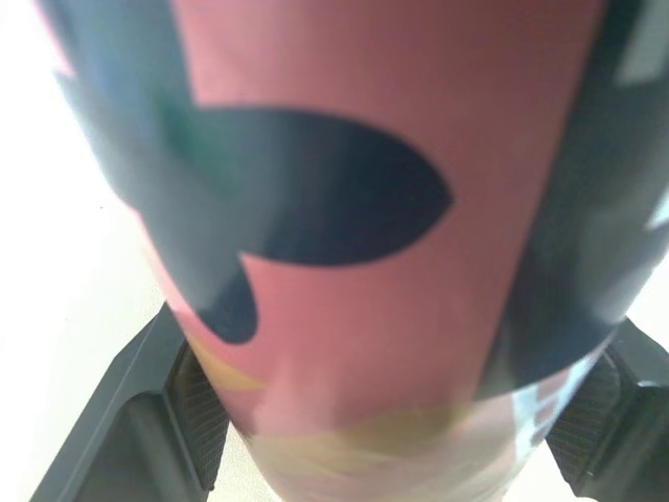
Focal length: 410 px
Depth reading at point (155,431)?
=> 2.3 inches.
Depth reading at point (281,45)?
=> 1.4 inches.
Depth reading at point (192,392)?
=> 2.5 inches.
Depth reading at point (631,95)?
=> 1.4 inches.
